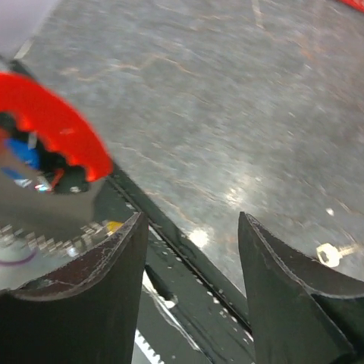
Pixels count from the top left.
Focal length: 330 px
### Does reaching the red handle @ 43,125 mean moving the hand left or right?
left

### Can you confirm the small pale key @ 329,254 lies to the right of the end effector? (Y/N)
Y

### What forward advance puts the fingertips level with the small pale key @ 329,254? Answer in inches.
about 3.8 in

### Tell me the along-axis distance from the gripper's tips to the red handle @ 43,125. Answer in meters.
about 0.065 m

